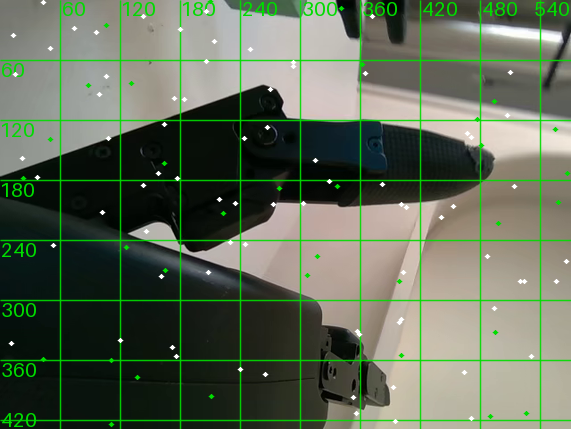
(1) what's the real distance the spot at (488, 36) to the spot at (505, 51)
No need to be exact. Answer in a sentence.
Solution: The spot at (505, 51) lies at a distance from the spot at (488, 36) of about 4 in.
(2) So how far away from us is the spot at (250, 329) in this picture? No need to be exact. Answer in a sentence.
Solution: The spot at (250, 329) is at a depth of 3 in.
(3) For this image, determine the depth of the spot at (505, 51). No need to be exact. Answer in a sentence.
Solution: The photo places the spot at (505, 51) at a depth of 65 in.
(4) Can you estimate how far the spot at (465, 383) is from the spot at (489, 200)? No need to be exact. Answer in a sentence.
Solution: The Euclidean distance from the spot at (489, 200) to the spot at (465, 383) measures 16 in.
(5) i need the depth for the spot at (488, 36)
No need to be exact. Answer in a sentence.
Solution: The estimated depth of the spot at (488, 36) from the camera is 65 in.
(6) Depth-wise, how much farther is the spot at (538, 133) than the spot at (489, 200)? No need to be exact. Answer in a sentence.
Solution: The depth gap between the spot at (489, 200) and the farther spot at (538, 133) is 7 in.
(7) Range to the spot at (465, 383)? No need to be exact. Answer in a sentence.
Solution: The camera is separated from the spot at (465, 383) by 20 in.
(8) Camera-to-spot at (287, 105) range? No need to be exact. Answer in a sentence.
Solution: The distance between the camera and the spot at (287, 105) comes out to 22 in.
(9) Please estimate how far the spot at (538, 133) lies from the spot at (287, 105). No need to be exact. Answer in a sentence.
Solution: As the crow flies, the spot at (538, 133) to the spot at (287, 105) is 30 in.
